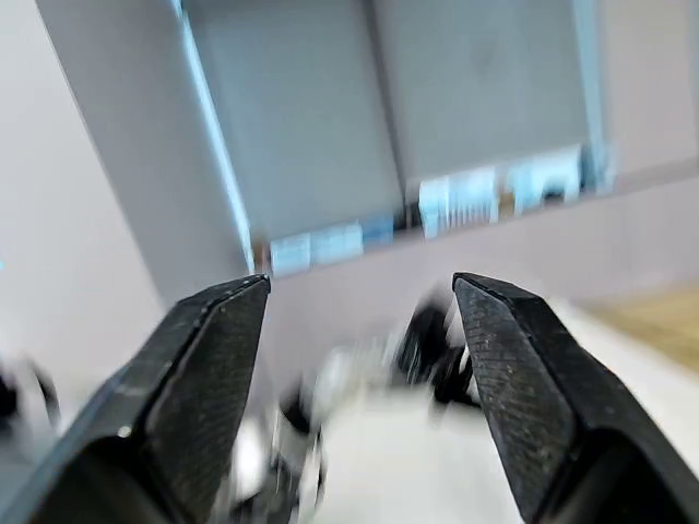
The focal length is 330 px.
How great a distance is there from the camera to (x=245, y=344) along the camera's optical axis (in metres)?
0.082

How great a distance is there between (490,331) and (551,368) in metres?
0.019

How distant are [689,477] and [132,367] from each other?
8.7cm

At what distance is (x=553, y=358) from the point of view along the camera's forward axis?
58mm

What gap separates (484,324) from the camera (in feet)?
0.262

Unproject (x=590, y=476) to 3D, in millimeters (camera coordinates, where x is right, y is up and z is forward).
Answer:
(38, -33, 54)

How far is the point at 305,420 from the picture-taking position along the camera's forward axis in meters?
0.410

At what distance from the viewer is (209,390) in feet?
0.214

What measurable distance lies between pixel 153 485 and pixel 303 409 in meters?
0.381

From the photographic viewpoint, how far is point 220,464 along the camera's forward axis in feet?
0.233

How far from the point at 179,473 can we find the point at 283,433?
0.387 meters

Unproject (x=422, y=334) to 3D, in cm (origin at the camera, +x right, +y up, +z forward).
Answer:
(6.6, -6.0, 33.0)

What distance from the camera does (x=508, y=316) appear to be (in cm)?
6.8

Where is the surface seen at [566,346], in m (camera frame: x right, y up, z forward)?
(0.038, -0.013, 0.060)

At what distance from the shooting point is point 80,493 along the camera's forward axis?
0.159ft

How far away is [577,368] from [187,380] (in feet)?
0.224

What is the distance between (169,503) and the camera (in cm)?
6.1
